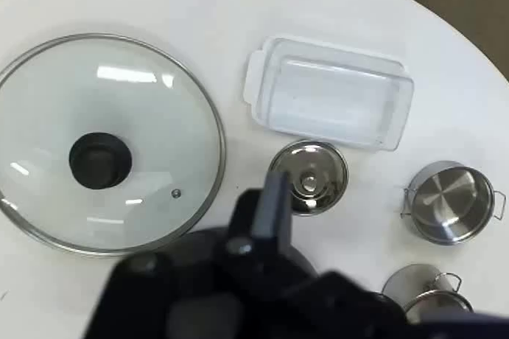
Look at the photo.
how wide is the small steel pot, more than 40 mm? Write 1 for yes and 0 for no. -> 1
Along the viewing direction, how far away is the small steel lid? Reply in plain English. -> Close to 591 mm.
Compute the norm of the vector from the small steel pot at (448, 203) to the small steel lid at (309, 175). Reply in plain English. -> Straight line: 153 mm.
